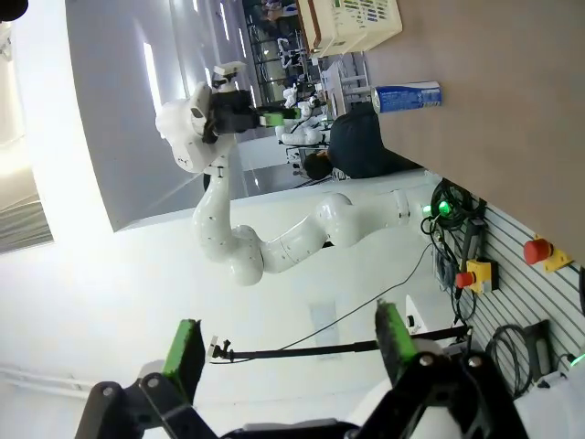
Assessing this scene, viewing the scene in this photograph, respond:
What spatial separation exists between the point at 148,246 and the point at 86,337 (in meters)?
1.247

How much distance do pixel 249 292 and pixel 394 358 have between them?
2.175m

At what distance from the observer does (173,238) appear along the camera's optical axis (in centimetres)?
214.6

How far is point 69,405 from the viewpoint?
2451mm

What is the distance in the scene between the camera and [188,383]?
0.362 feet

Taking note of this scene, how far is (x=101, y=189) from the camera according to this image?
6.973 ft

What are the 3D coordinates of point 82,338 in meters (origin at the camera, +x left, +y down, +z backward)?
(1.922, 1.037, -2.454)

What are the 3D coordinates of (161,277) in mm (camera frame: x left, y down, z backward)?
(951, 376, -2239)

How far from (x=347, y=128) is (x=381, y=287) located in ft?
3.625

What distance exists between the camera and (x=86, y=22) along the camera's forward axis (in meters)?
1.818

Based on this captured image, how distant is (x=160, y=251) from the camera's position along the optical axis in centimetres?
218.1

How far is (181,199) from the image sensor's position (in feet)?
11.802

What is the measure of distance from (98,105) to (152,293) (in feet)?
4.933

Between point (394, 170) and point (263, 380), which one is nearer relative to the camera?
point (394, 170)

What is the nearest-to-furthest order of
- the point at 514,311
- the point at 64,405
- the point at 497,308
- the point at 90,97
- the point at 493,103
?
the point at 493,103 → the point at 514,311 → the point at 497,308 → the point at 90,97 → the point at 64,405

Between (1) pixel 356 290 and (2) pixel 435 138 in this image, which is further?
(1) pixel 356 290

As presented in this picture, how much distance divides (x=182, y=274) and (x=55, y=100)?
161.9cm

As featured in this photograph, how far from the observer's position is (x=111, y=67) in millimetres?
2264

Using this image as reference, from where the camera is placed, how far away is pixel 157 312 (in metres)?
2.328

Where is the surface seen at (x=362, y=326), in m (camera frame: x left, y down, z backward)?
(-0.503, 0.717, -2.240)

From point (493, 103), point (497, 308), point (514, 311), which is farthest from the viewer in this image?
point (497, 308)

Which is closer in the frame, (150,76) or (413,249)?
(413,249)

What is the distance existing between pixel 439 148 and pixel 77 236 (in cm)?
250.2
